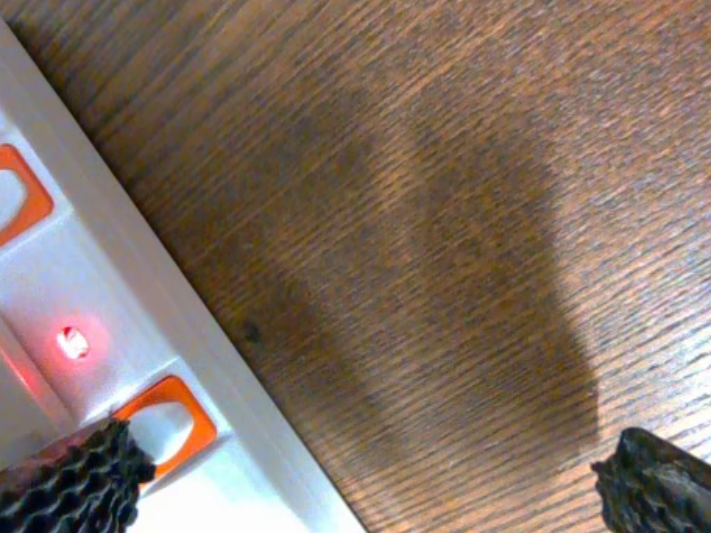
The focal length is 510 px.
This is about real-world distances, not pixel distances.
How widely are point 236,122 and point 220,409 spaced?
60 millimetres

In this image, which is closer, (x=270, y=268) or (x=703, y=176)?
(x=703, y=176)

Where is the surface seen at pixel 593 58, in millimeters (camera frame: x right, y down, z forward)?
(44, -38, 90)

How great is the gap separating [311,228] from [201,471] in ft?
0.178

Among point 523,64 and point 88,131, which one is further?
point 88,131

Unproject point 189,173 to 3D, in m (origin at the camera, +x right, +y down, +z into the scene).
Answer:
(-0.037, -0.021, 0.115)

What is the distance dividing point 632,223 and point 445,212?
0.036 metres

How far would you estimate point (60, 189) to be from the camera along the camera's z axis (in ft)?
0.331

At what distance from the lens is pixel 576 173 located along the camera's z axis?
0.312ft

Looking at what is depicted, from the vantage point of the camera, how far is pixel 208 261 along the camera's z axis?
0.118 meters

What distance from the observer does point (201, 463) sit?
0.334 feet

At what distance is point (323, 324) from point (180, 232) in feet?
0.130

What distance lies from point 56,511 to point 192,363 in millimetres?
34

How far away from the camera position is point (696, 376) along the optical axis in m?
0.096

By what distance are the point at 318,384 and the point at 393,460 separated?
25 mm

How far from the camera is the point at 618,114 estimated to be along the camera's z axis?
0.091 meters

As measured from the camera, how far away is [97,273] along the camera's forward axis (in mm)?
100

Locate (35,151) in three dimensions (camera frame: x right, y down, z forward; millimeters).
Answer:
(-63, -23, 101)

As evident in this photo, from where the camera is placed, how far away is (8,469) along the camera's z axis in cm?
7.4

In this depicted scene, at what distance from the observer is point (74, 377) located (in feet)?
0.329
